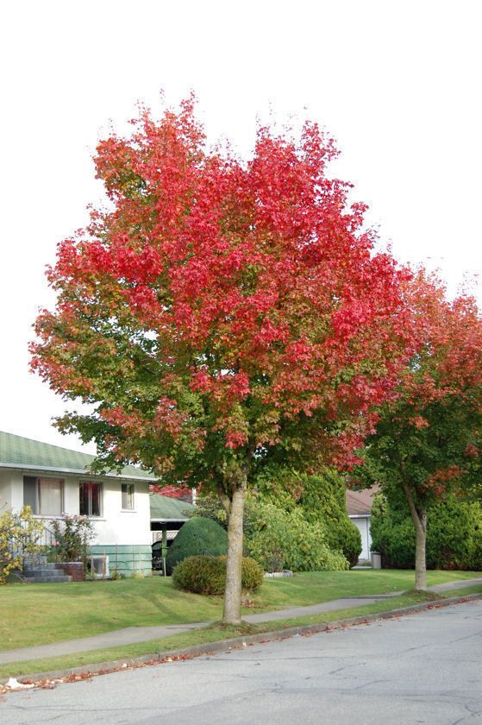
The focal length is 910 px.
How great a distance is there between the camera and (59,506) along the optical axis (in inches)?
1226

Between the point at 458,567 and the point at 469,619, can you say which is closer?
the point at 469,619

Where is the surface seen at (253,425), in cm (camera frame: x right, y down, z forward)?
(23, 112, 1644)

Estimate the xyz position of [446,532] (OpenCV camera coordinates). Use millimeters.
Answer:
(9218, 7649, 41062)

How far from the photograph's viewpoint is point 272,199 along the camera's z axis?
16969 millimetres

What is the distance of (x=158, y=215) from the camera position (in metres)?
17.3

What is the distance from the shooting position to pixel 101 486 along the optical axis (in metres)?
33.6

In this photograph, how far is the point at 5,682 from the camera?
11656 millimetres

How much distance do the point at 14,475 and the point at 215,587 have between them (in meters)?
9.01

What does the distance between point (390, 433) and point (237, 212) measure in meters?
10.4

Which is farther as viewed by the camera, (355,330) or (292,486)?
(292,486)

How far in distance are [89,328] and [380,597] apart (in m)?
13.9

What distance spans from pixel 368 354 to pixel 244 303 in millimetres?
2662

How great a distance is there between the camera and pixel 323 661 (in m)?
12.8

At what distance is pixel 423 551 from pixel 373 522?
1722 centimetres

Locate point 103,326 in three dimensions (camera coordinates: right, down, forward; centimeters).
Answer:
(-246, -64, 1641)

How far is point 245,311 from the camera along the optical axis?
15.9 metres

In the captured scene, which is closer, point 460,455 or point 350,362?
point 350,362

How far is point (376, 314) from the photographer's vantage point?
1733 centimetres

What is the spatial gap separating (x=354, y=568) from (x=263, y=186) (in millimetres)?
32465

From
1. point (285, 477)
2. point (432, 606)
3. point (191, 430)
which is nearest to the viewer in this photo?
point (191, 430)

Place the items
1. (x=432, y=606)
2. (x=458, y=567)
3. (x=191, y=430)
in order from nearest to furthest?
(x=191, y=430), (x=432, y=606), (x=458, y=567)

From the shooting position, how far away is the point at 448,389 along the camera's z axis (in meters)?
24.3
